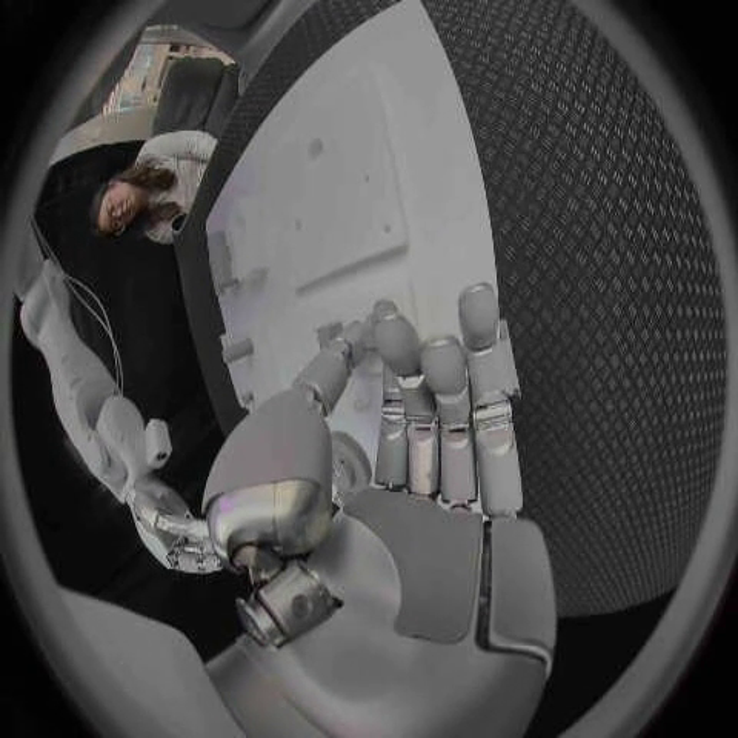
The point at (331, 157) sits 0.121 m from the camera.
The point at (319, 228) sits 0.143 m from the camera.
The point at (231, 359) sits 0.208 m from the camera.
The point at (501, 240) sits 0.096 m from the camera.
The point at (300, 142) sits 0.130 m from the camera.
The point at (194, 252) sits 0.334 m from the camera.
